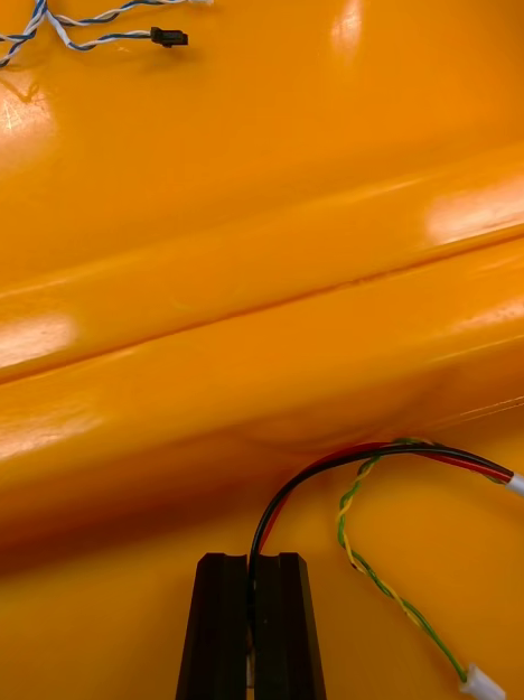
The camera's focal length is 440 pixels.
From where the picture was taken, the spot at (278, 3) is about 16.9 cm away.
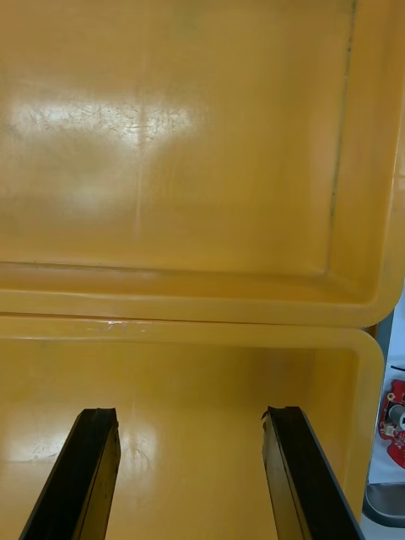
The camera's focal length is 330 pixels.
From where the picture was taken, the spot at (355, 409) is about 21.5 cm away.
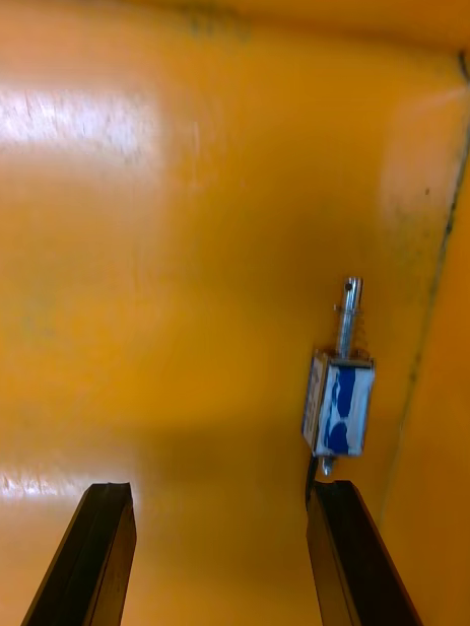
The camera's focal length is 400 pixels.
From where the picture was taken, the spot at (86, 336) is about 11.9 cm away.
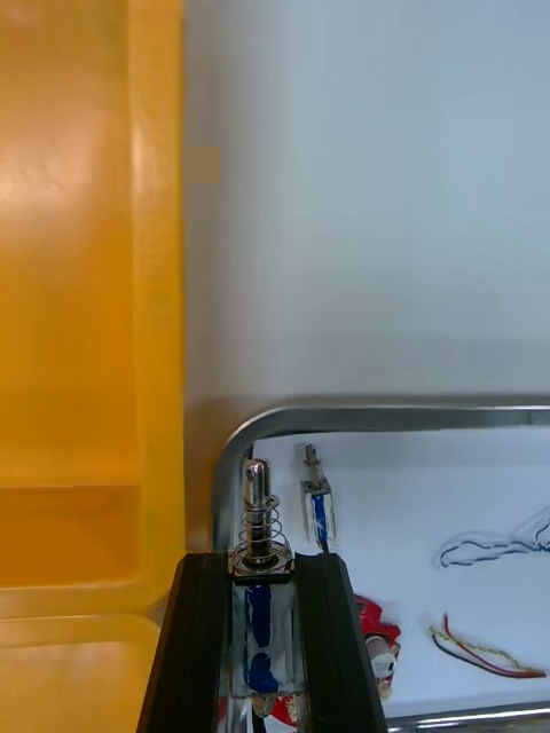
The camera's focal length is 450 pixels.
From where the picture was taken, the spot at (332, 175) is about 21.2 cm away.
